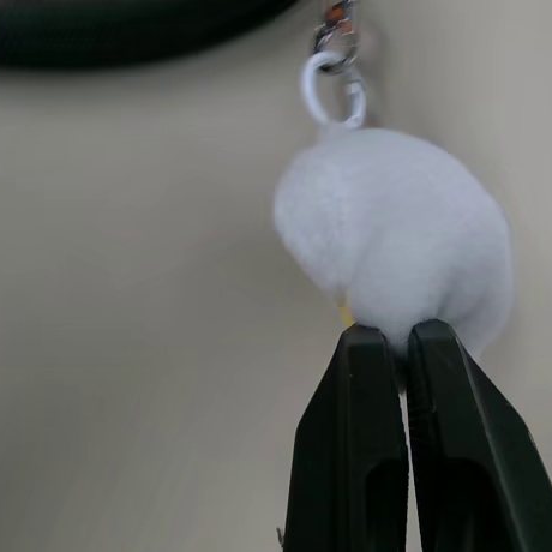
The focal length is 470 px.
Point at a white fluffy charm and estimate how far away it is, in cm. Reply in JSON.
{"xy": [384, 219], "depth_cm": 9.2}
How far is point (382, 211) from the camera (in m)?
0.093
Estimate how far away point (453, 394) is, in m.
0.070
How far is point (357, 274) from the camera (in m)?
0.090
